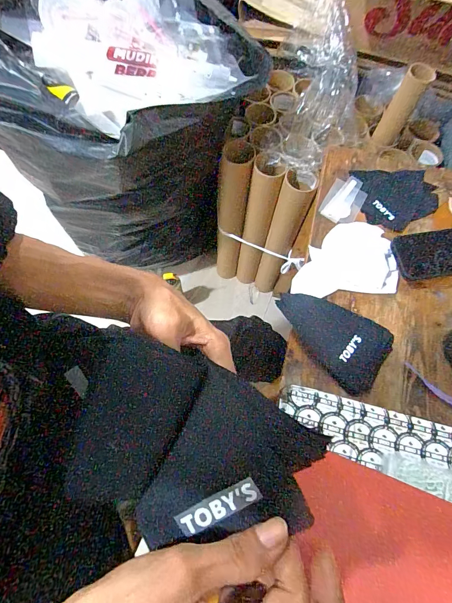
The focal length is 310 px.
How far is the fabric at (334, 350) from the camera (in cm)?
49.9
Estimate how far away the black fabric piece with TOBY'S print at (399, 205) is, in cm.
61.7
